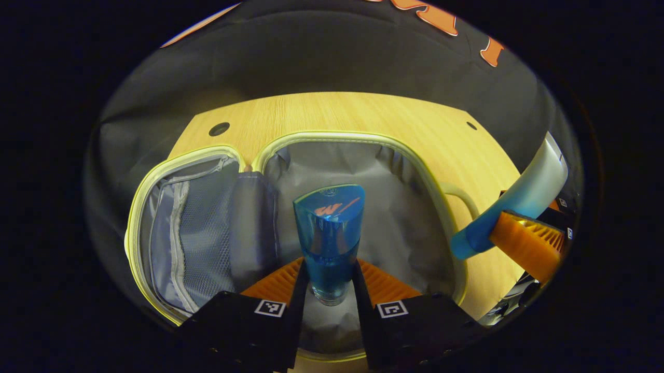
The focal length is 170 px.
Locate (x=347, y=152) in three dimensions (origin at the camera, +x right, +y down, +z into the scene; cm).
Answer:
(2.4, -6.5, 24.8)

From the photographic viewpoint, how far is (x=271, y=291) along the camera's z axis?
0.264 ft

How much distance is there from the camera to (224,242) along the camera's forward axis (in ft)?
0.470

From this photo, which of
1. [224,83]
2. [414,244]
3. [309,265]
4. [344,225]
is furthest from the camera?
[224,83]

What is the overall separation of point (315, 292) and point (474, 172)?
18.62 inches

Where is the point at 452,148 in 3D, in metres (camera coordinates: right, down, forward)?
(0.336, -0.132, 0.361)

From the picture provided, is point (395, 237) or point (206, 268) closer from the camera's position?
point (206, 268)

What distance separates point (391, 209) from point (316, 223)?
0.582 feet

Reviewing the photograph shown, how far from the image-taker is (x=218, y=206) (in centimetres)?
17.1

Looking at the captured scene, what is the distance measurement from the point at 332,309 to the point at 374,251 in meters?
0.099

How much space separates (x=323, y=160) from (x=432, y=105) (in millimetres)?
566

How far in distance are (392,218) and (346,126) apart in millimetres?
262

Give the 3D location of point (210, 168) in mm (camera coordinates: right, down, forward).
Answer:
(-187, -38, 205)

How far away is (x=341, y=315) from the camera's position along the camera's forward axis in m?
0.139

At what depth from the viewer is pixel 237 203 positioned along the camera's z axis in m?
0.150

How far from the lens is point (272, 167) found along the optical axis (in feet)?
0.730

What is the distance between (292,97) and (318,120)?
164 mm

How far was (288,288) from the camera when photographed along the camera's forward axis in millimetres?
88

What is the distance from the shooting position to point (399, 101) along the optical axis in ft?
1.509

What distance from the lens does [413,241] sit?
195 millimetres

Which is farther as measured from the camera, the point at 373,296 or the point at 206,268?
the point at 206,268

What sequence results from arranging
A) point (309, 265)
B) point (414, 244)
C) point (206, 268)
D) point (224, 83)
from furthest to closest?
point (224, 83) > point (414, 244) > point (206, 268) > point (309, 265)

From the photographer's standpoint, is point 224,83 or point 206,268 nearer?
point 206,268
